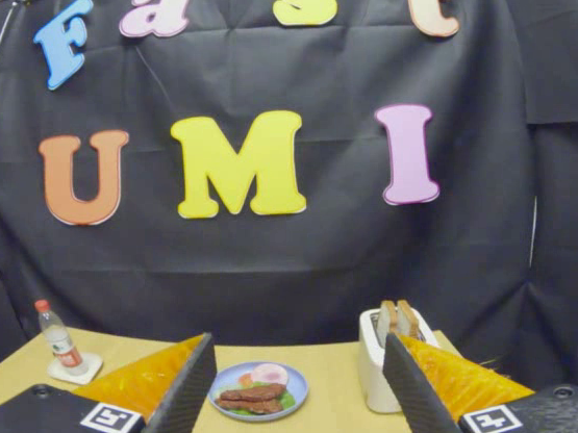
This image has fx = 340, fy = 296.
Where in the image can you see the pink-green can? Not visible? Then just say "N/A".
N/A

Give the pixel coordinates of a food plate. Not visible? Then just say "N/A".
(x=258, y=390)

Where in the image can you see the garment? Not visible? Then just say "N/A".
N/A

